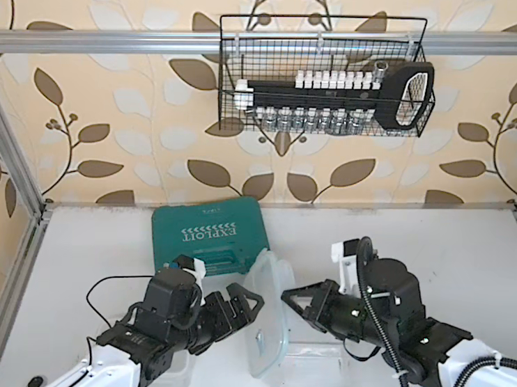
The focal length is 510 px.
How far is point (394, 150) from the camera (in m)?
1.15
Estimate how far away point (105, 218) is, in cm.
121.9
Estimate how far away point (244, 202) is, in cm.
122.0
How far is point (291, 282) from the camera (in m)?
0.81
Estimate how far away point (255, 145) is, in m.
1.13
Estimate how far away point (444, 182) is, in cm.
121.0
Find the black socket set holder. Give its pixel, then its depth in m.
(318, 103), 0.866 m
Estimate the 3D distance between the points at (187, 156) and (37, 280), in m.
0.42
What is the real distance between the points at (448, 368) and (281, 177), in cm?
71.4
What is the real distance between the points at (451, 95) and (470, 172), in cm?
23.0
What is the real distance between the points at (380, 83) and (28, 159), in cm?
79.6
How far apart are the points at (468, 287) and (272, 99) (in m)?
0.58
